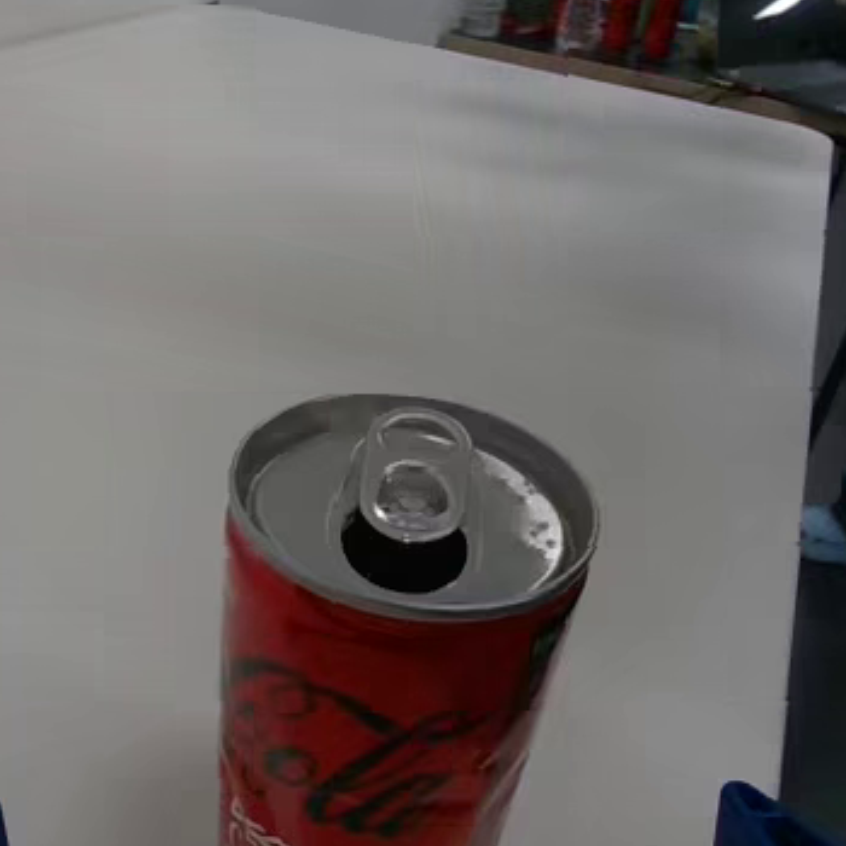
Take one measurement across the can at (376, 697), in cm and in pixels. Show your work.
Actual span ≈ 4.9 cm
Endpoints: (220, 693), (541, 703)
Span in the image = √((541 − 220)² + (703 − 693)²) = 321 px
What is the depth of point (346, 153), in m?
0.599
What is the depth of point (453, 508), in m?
0.134
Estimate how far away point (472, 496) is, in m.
0.137
